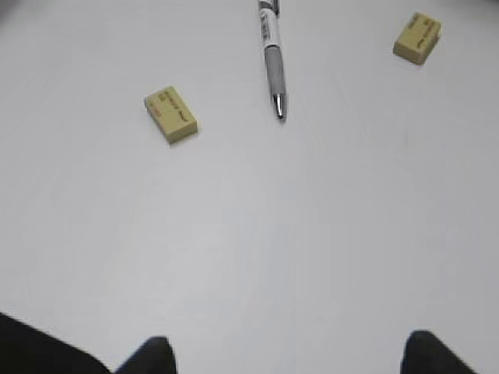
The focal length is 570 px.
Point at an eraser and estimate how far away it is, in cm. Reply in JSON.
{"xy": [170, 113], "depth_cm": 36.2}
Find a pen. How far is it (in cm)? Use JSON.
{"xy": [274, 55], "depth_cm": 38.4}
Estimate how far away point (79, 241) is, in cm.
33.8
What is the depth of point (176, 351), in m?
0.318
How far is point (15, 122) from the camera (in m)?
0.365
